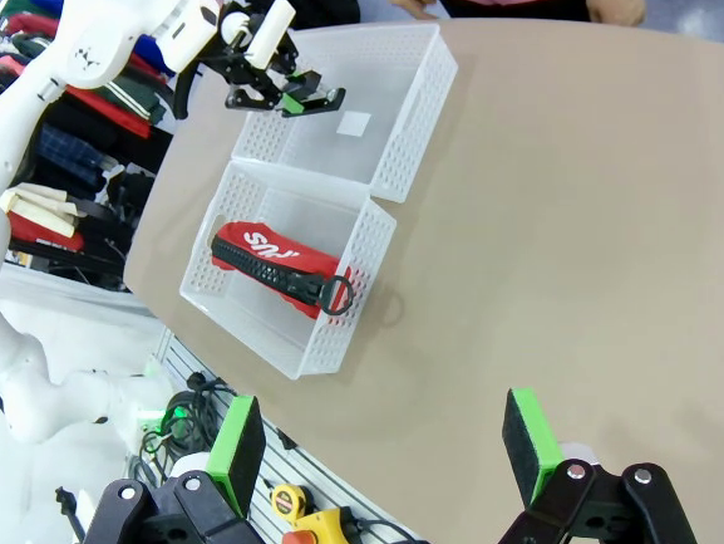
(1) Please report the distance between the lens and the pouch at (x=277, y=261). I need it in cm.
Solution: ~50.3 centimetres
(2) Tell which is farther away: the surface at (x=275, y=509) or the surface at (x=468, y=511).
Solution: the surface at (x=275, y=509)
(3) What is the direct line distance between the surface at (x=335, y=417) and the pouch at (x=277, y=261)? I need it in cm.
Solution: ~19.1 centimetres
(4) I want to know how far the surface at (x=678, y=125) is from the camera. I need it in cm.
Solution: ~34.7 centimetres
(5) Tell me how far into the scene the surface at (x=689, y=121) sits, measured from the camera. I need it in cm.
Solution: ~34.0 centimetres
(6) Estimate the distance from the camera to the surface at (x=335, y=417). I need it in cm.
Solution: ~51.4 centimetres
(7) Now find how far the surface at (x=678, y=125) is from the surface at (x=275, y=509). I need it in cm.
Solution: ~75.1 centimetres
